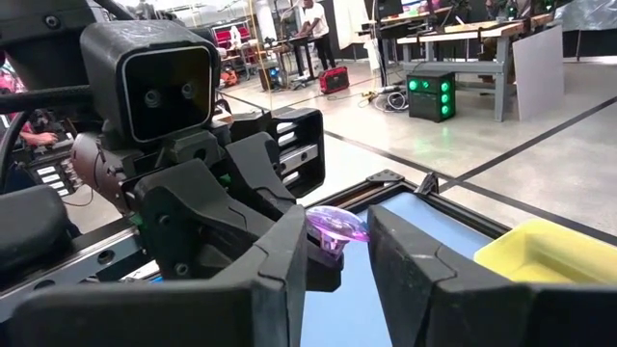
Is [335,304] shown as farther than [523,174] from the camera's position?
No

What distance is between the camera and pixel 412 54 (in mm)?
4122

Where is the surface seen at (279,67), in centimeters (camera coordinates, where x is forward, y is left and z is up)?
(558.3, 48.7, 186.1)

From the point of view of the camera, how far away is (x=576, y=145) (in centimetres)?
231.6

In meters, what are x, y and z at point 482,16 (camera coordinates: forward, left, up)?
(3.320, -1.888, 1.664)

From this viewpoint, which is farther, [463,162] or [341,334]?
[463,162]

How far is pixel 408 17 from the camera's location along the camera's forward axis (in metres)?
3.792

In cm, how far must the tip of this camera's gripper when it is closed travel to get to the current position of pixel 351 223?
0.6

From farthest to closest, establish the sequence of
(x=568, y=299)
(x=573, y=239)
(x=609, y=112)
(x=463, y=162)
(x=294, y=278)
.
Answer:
1. (x=609, y=112)
2. (x=463, y=162)
3. (x=573, y=239)
4. (x=294, y=278)
5. (x=568, y=299)

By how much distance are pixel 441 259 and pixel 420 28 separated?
4.339m

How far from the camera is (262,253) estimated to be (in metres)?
0.071

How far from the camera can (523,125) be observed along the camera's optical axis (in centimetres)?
282.7

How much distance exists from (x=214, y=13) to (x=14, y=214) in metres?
5.891

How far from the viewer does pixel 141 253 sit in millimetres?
138

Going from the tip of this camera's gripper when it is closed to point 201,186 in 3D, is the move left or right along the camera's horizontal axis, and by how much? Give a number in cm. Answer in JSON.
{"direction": "left", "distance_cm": 5.4}

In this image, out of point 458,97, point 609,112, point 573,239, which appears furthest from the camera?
point 458,97

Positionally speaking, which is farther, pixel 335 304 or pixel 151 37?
pixel 335 304

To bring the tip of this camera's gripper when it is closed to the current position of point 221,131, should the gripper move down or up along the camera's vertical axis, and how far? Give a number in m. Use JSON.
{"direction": "up", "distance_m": 0.041}

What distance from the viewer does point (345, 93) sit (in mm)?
5253

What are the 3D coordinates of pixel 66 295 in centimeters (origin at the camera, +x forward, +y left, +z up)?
(3.6, 2.8, -1.4)

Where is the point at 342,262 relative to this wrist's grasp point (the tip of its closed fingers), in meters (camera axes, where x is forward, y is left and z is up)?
(0.003, -0.003, -0.014)

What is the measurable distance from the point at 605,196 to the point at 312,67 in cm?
472.1

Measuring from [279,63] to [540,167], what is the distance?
438.9 centimetres

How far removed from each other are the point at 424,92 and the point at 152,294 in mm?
3708

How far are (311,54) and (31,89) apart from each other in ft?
19.381

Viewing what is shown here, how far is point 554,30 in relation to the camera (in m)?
2.905

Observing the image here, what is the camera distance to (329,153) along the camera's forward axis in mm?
3205
